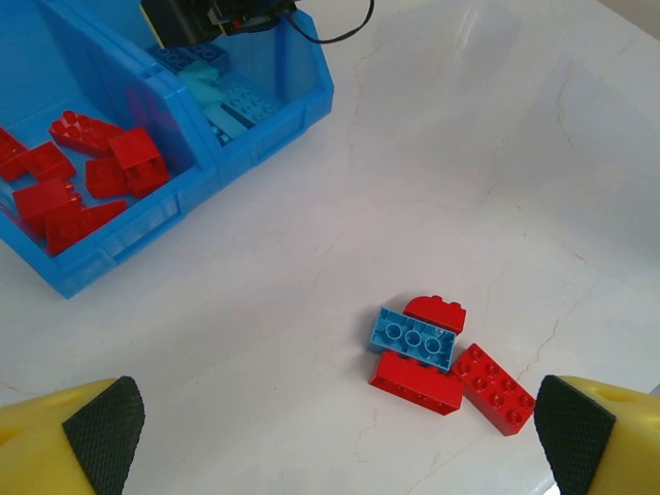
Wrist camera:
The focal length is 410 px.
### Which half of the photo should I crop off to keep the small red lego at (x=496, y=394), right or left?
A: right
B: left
B

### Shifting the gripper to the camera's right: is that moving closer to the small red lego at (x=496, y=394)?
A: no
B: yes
B

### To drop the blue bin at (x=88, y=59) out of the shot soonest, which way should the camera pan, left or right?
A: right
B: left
A

